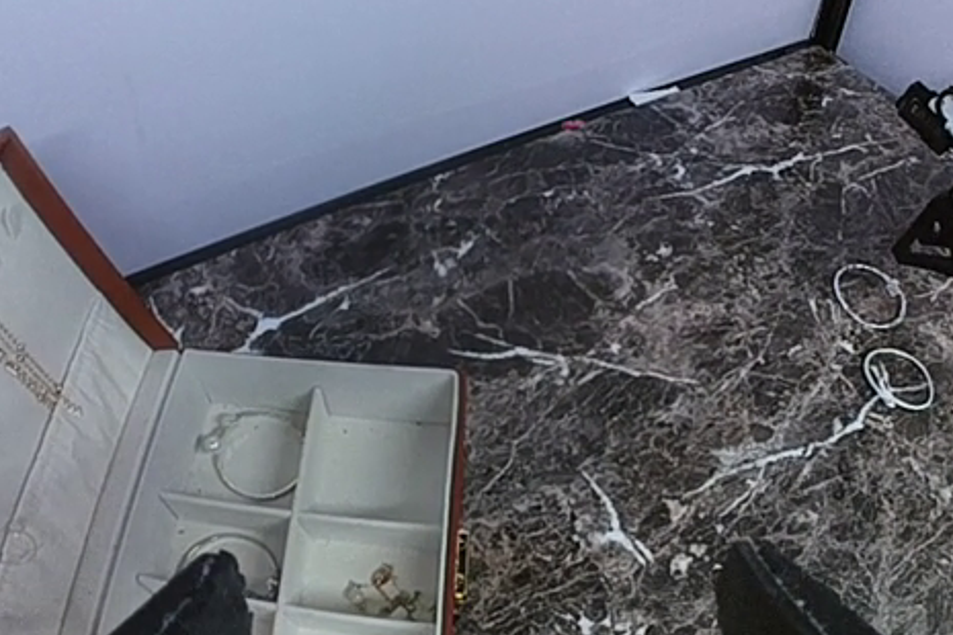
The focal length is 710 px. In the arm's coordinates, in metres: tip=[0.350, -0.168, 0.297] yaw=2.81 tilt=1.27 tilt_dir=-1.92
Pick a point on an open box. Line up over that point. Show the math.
Open box: at (355, 461)
Spot straight below the gripper: below the picture
Gap right in the picture ≈ -0.067 m
Gap up in the picture ≈ 0.172 m
Picture right, in the arm's axes = (cos(yaw), sin(yaw)) = (cos(2.81), sin(2.81)) = (-0.946, 0.326)
Picture up, in the arm's axes = (-sin(yaw), cos(yaw)) = (-0.326, -0.946)
Move = gap right * picture right + gap up * picture up = -0.067 * (-0.946, 0.326) + 0.172 * (-0.326, -0.946) = (0.007, -0.185) m
New position = tip + move = (0.350, -0.168) + (0.007, -0.185) = (0.357, -0.353) m
Distance to move = sqrt(0.007^2 + (-0.185)^2) = 0.185 m
Already lined up (within 0.02 m)? 0.185 >= 0.02, so no
